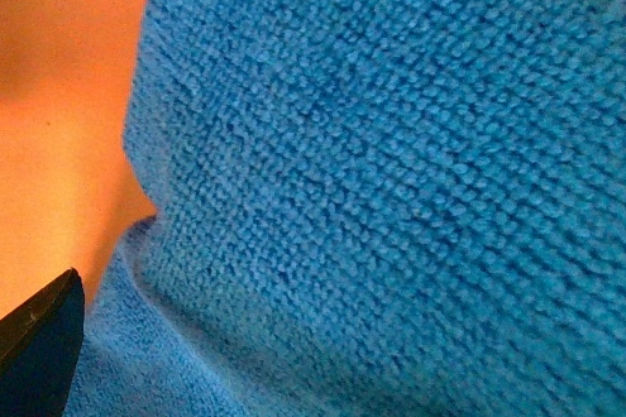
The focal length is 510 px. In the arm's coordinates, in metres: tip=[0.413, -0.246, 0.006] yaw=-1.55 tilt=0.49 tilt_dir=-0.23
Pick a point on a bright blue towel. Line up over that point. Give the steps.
Bright blue towel: at (382, 168)
Where the gripper would land: (282, 287)
Offset right in the image ≈ 0.007 m
Offset up in the image ≈ 0.026 m
Image right, in the arm's axes = (cos(yaw), sin(yaw)) = (cos(-1.55), sin(-1.55)) = (0.021, -1.000)
Image up, in the arm's axes = (-sin(yaw), cos(yaw)) = (1.000, 0.021)
Move = offset right × image right + offset up × image up = 0.007 × (0.021, -1.000) + 0.026 × (1.000, 0.021) = (0.026, -0.006) m
New position = tip + move = (0.413, -0.246) + (0.026, -0.006) = (0.439, -0.252) m
Length of the move = √(0.026² + (-0.006)²) = 0.027 m
Lined up already (within 0.02 m)? 0.027 ≥ 0.02, so no
